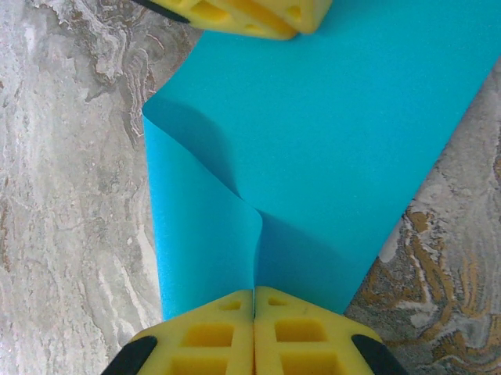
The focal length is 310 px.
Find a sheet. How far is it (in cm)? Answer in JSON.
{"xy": [337, 133], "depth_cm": 9.3}
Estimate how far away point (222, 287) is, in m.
0.10
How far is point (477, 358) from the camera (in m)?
0.07
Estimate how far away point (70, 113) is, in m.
0.15
